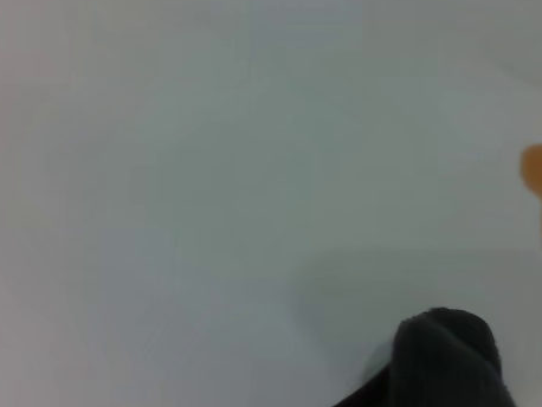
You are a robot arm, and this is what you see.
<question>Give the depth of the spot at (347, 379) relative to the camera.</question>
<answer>23.9 cm</answer>
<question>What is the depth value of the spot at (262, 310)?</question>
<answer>25.6 cm</answer>
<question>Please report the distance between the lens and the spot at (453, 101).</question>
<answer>34.0 cm</answer>
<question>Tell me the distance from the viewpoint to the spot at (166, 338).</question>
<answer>24.7 cm</answer>
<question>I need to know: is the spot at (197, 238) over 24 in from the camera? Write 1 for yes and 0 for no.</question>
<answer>0</answer>
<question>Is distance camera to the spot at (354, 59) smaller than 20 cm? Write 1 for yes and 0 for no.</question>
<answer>0</answer>
